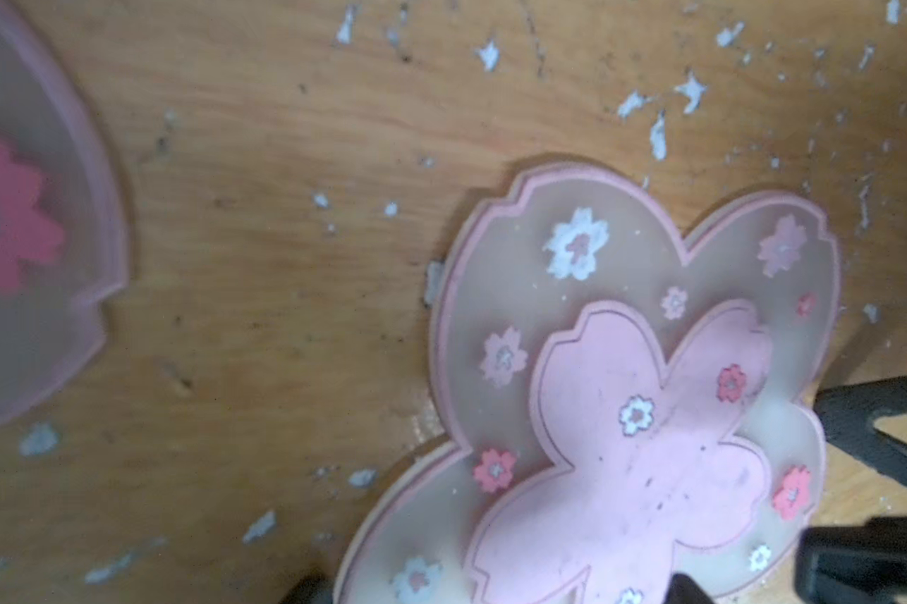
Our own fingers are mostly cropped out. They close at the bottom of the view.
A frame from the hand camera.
[request] sideways offset the coaster at x=633, y=444 vs gripper
[reply] 4.1 cm to the right.
[request] how far away is the coaster at x=633, y=444 from the camera in this shot
[reply] 12.2 cm.
[request] Compute the up-down displacement of the coaster at x=633, y=444 from the gripper's pointing axis in the gripper's own frame.
[reply] 0.8 cm up.
